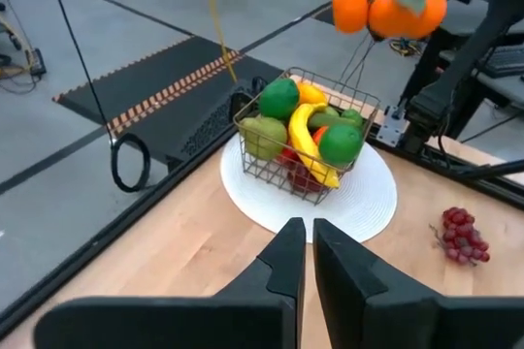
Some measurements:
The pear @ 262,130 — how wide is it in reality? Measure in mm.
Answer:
81 millimetres
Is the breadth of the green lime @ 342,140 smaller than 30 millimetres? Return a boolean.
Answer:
False
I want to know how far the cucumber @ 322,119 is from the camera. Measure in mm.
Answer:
627 millimetres
